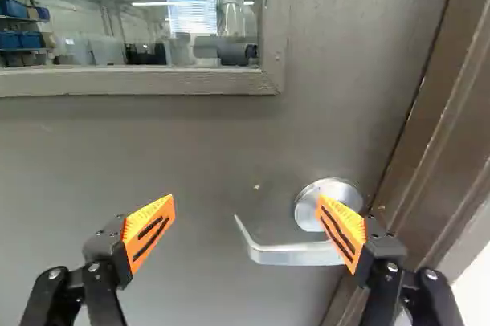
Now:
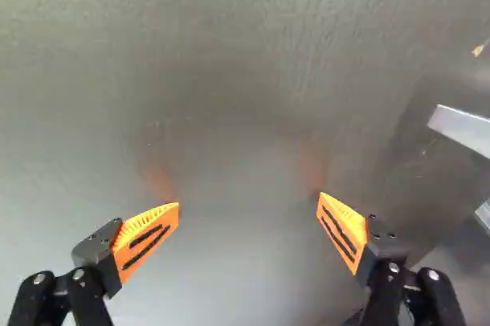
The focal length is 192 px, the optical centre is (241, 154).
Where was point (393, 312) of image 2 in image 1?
on the gripper
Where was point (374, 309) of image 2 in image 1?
on the gripper
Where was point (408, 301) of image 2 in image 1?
on the gripper
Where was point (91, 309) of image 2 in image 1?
on the gripper
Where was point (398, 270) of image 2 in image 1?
on the gripper
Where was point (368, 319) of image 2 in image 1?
on the gripper
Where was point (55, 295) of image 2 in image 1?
on the gripper
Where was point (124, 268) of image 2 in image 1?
moved
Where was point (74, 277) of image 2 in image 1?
on the gripper
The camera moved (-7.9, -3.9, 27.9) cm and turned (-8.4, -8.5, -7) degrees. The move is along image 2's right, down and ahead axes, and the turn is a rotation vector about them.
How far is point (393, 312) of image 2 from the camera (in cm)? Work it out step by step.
In image 1: it moves with the camera, so can't triangulate
Estimated depth ≈ 8.2 cm
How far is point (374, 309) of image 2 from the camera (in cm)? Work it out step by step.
In image 1: it moves with the camera, so can't triangulate
Estimated depth ≈ 8.3 cm
